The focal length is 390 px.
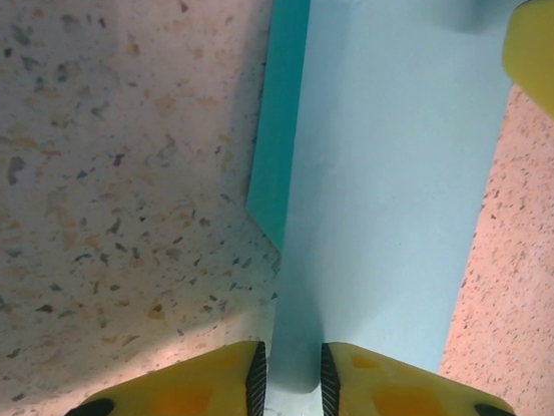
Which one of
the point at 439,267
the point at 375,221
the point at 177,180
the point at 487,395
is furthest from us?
the point at 439,267

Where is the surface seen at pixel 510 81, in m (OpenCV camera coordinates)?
(0.079, -0.043, 0.130)

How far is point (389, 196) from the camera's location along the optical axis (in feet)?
0.381

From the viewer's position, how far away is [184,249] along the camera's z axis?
92mm

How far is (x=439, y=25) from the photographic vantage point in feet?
0.347

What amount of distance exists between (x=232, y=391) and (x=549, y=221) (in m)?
0.185

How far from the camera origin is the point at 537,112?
148mm

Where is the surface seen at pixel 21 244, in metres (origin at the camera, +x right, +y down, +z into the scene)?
(-0.048, 0.007, 0.075)

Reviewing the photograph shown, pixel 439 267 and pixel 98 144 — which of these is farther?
pixel 439 267

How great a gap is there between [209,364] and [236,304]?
0.100 feet

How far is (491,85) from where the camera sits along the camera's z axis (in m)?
0.125

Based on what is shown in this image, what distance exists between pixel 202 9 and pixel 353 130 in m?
0.046

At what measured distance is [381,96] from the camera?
103 millimetres

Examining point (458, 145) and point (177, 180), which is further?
point (458, 145)

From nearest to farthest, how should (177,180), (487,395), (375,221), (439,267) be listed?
(487,395), (177,180), (375,221), (439,267)

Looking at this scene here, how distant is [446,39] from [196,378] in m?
0.107

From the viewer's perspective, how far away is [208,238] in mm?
94

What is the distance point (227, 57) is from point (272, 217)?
0.039 meters

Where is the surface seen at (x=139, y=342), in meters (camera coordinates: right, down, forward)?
(-0.033, 0.032, 0.094)

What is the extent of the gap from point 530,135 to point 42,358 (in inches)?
6.93

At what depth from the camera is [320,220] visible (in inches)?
4.13

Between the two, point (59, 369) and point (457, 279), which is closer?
point (59, 369)

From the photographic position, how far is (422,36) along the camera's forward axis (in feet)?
0.342
